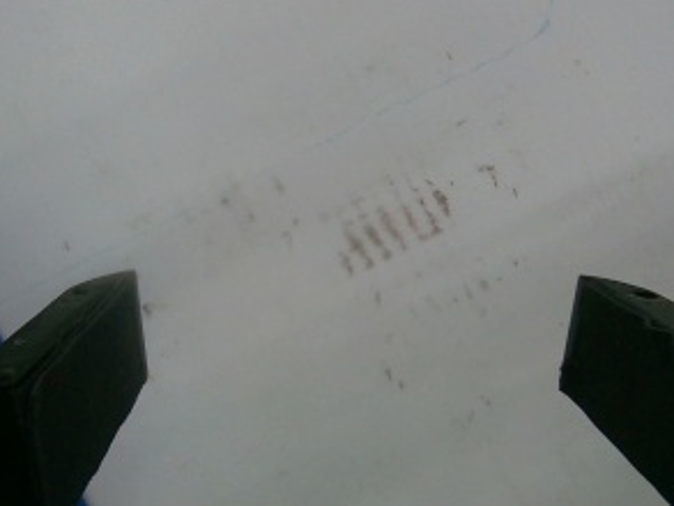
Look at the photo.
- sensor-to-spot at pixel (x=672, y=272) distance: 0.313 m.
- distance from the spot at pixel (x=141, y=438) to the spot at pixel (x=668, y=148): 0.355 m.
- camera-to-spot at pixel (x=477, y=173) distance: 0.300 m.
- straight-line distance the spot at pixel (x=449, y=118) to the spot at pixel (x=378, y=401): 0.170 m.
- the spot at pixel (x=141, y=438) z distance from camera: 0.278 m.
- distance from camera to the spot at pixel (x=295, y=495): 0.286 m.
